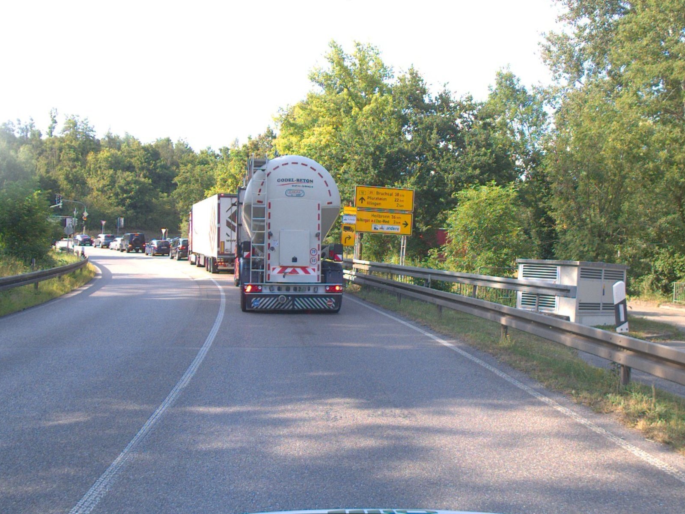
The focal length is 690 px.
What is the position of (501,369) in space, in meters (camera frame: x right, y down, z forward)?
(2.13, 1.44, 9.27)

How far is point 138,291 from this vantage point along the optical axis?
2384cm

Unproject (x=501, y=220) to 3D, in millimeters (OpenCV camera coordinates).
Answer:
(6565, -1447, 28585)

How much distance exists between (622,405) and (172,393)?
184 inches

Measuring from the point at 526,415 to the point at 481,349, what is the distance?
434 cm

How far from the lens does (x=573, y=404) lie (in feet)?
23.7

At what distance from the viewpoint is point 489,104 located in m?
43.0

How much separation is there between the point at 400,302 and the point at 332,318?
3828 mm

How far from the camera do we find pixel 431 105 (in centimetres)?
4144

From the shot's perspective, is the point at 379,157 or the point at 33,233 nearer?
the point at 33,233

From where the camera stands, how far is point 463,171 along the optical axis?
38062mm

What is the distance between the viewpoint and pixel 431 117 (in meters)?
40.1

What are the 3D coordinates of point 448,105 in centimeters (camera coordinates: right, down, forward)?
(655, -889, 4250)

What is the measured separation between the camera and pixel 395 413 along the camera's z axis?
6.68 meters

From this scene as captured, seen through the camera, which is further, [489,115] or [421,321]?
[489,115]

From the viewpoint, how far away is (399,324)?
14.8 metres

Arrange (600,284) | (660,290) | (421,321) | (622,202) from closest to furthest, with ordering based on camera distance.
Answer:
1. (421,321)
2. (600,284)
3. (622,202)
4. (660,290)

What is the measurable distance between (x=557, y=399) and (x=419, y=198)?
30166 mm

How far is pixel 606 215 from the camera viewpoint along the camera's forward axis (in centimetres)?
2313

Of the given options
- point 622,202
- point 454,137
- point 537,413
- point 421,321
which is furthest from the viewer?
point 454,137

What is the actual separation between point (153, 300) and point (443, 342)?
11080 mm

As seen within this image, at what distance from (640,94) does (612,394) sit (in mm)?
31008
